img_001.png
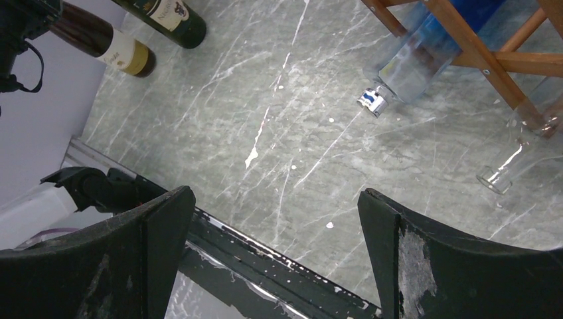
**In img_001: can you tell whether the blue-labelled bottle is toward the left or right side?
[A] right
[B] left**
[A]

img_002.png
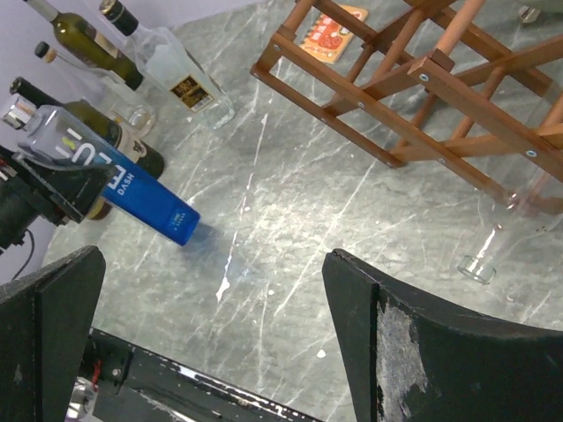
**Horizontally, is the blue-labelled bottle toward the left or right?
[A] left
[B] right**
[A]

